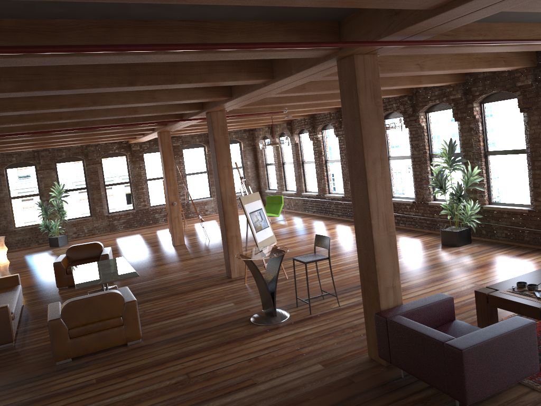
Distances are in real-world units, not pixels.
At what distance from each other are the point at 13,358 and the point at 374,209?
502 cm

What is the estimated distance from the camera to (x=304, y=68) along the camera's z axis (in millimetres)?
5050

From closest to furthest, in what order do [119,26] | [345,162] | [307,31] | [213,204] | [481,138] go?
[119,26] < [307,31] < [481,138] < [345,162] < [213,204]

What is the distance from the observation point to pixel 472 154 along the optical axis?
9.24 metres

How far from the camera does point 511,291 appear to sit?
4762 millimetres

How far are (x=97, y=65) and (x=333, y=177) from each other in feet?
33.3

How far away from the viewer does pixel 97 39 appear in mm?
3477

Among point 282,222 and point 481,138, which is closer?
point 481,138

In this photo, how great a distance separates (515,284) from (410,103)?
20.1 feet

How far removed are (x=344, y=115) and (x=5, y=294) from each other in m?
6.55

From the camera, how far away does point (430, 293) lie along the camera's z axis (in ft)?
21.6

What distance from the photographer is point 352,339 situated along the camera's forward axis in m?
5.40

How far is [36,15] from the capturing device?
3.24m

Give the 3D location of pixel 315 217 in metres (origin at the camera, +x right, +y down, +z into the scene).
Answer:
(1.42, 1.12, 14.76)

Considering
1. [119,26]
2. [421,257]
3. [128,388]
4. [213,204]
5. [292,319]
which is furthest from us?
[213,204]

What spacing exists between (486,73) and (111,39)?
24.1 ft

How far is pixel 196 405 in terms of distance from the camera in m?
4.36

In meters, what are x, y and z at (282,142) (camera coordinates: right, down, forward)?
(0.30, -0.98, 11.97)

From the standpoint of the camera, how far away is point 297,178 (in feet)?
52.5

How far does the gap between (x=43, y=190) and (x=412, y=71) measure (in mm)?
13304

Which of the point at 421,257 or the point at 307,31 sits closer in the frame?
the point at 307,31

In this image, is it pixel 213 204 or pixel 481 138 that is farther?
pixel 213 204

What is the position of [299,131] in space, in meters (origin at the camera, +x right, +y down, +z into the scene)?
(0.98, -1.65, 15.65)
